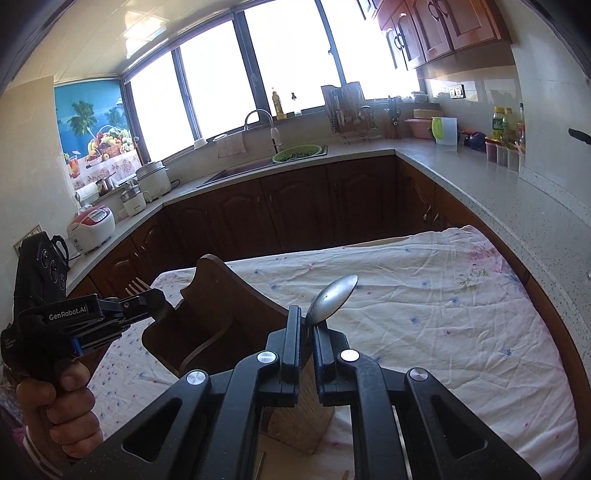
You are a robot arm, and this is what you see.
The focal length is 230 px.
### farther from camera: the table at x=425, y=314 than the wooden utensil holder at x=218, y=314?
Yep.

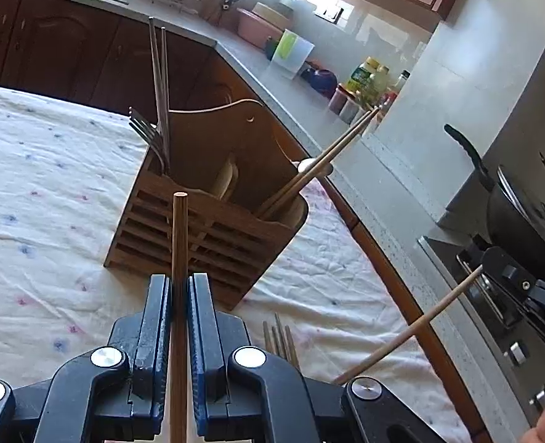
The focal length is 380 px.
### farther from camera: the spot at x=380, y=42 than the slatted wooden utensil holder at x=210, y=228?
Yep.

